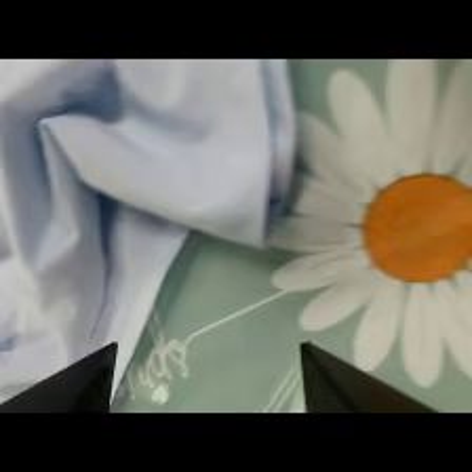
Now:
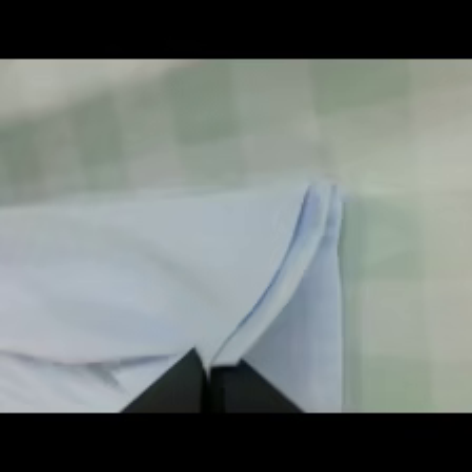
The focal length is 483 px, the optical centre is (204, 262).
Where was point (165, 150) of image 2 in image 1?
out of view
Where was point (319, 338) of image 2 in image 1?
out of view
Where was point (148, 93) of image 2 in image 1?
out of view
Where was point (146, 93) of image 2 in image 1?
out of view
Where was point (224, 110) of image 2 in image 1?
out of view
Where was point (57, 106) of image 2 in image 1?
out of view
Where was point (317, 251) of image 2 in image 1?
out of view
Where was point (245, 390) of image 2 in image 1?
on the gripper
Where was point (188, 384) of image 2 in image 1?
on the gripper
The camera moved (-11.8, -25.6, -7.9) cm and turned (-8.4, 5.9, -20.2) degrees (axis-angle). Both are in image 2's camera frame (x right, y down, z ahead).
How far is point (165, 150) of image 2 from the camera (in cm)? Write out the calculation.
Same point in image 1: out of view, so can't triangulate
Depth by eye ≈ 26.8 cm
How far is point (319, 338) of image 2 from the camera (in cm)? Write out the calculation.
Same point in image 1: out of view, so can't triangulate
Depth by eye ≈ 24.9 cm
